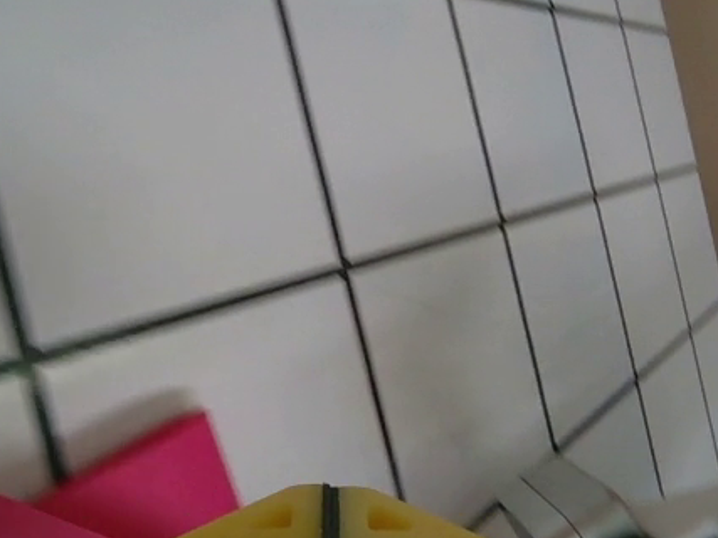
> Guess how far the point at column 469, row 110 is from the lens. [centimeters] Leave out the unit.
28
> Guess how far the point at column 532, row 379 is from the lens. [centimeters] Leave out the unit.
28
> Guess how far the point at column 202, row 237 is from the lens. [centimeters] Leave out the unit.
17
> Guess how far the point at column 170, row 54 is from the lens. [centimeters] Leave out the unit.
17
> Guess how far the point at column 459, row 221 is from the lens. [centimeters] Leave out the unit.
26
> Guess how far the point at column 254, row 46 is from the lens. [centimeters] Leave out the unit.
19
